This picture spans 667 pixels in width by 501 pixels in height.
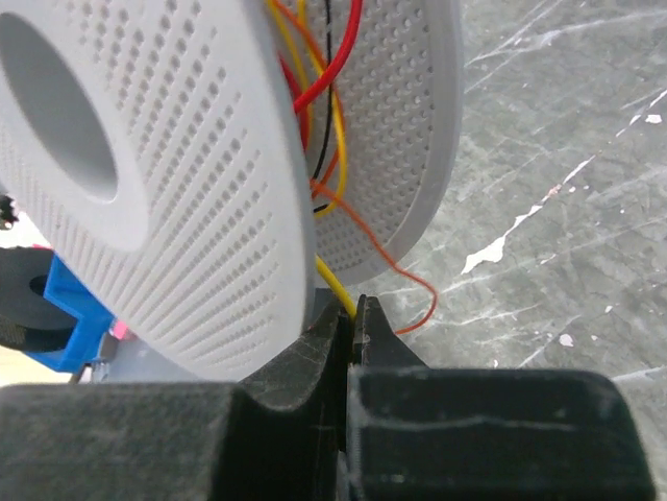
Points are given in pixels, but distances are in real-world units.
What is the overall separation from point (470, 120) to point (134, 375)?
23.73 inches

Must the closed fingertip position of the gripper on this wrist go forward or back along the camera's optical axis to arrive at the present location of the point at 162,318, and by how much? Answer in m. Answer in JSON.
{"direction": "forward", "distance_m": 0.022}

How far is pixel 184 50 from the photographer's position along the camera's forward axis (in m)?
0.089

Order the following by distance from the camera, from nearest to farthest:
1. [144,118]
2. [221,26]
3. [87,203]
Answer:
[221,26] < [144,118] < [87,203]

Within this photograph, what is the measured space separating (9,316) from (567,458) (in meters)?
0.940

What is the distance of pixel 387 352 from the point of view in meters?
0.095

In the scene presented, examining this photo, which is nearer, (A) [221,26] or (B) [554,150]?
(A) [221,26]

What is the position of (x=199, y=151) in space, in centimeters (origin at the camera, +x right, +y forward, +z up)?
(-2.9, 10.3, 2.2)

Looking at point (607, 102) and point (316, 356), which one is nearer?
point (316, 356)

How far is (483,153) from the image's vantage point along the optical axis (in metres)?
0.342

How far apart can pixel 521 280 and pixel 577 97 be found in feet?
0.439

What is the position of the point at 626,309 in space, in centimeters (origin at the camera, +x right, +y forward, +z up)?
(15.8, 22.9, -3.2)

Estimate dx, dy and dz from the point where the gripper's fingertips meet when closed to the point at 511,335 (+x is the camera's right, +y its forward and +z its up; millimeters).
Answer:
(103, 125, -35)

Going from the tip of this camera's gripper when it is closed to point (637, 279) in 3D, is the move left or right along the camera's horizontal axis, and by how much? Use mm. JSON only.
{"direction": "right", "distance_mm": 156}

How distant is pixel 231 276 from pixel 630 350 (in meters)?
0.210

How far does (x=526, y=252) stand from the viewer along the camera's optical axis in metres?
0.285

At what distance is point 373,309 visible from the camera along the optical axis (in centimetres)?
12.9

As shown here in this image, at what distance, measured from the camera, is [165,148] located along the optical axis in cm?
11.1

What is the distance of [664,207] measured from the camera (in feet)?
0.757

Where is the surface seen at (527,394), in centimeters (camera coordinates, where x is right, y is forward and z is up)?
(1.5, 3.3, -1.1)

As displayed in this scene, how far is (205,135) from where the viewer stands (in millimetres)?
98

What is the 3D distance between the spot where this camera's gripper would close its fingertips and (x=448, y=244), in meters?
0.206

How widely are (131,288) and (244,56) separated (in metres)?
0.120

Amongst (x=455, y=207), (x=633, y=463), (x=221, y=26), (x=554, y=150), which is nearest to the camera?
(x=633, y=463)

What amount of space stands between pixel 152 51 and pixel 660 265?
251 millimetres

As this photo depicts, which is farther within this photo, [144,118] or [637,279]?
[637,279]

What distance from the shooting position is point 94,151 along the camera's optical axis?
0.161m
